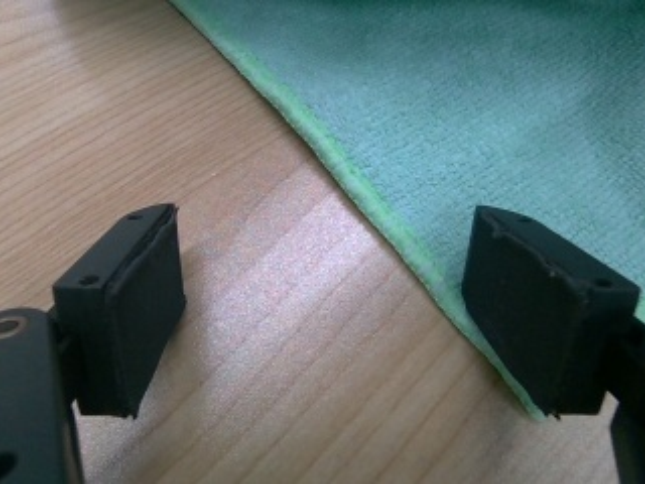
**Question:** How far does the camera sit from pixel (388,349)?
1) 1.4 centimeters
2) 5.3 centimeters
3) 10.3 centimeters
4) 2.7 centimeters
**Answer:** 3

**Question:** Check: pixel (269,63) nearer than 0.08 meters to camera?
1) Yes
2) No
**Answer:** 2

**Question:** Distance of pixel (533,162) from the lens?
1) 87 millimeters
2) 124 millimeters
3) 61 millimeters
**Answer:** 2

